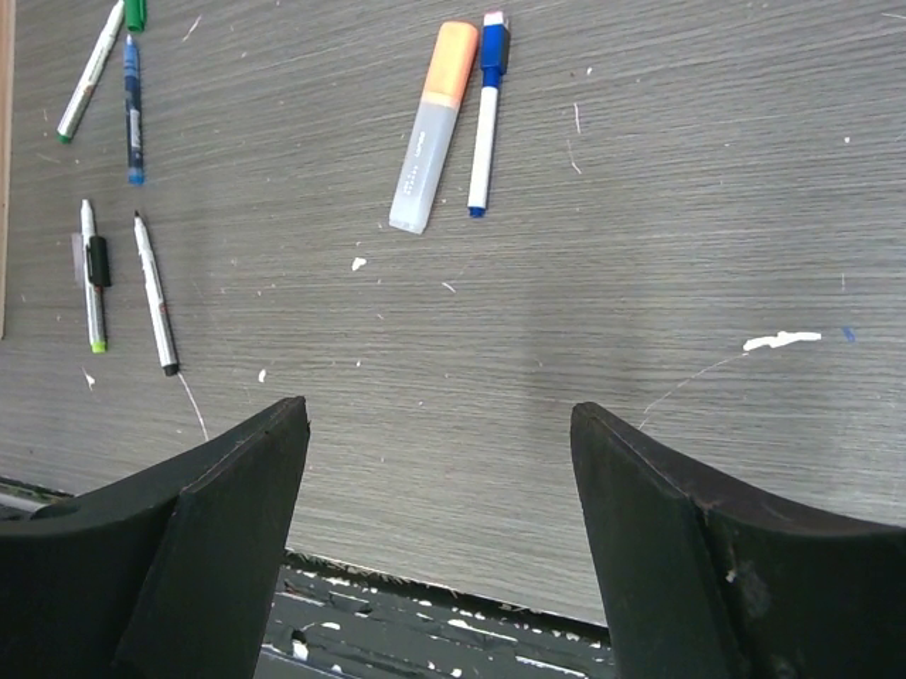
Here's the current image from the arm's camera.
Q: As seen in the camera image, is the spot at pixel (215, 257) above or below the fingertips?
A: above
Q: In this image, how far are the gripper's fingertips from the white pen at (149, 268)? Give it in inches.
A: 14.3 inches
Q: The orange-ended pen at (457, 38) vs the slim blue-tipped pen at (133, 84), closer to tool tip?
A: the orange-ended pen
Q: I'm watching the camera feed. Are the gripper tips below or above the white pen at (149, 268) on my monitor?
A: below
